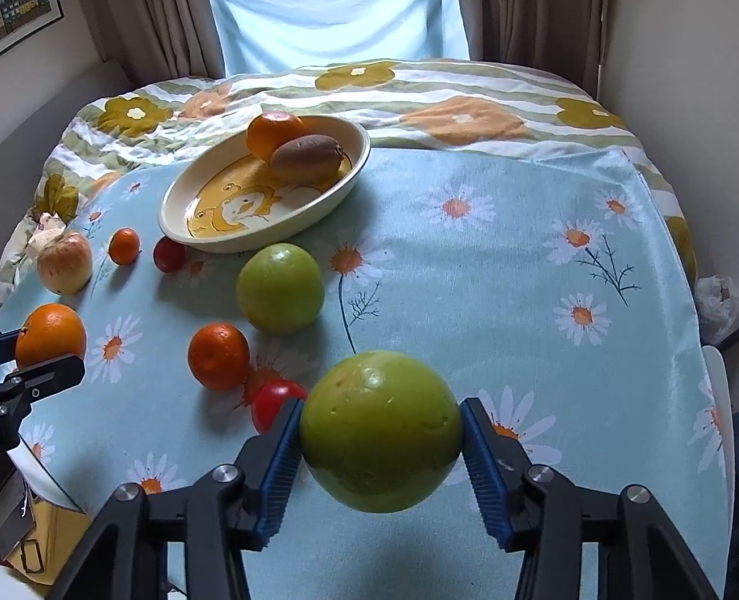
Tell me the distance from the viewpoint to the green apple located at <379, 430>. Give it in millimetres. Roughly is fine. Spell it out.
Eighty-seven millimetres
Tell me the distance from the viewpoint to the spot at pixel <417, 480>. Give it in millimetres. Roughly is fine. Spell it out.
Eighty-nine millimetres
Tell me the distance from the viewpoint to the spot at pixel <601, 352>. Give it in millimetres. Roughly is fine. Spell it out.
One hundred seventy-four millimetres
